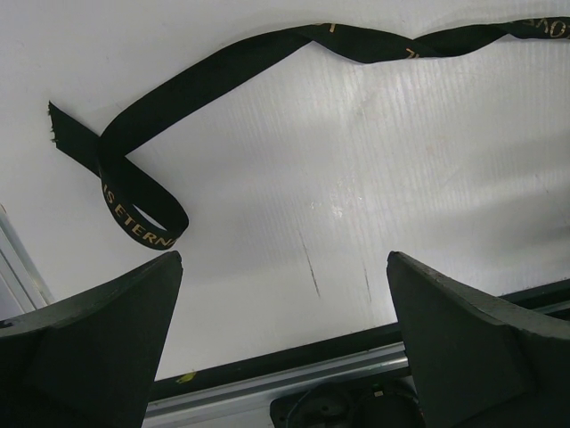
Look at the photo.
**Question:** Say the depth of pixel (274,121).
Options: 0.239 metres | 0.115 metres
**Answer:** 0.239 metres

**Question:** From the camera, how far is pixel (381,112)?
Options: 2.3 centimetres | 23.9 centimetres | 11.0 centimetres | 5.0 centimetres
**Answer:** 23.9 centimetres

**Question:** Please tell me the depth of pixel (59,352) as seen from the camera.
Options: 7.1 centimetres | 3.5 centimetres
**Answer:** 7.1 centimetres

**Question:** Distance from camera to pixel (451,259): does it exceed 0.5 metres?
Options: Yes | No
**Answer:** No

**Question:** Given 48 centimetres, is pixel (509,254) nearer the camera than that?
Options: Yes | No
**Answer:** Yes

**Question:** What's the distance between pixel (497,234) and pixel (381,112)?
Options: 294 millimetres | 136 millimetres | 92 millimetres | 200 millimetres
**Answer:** 136 millimetres

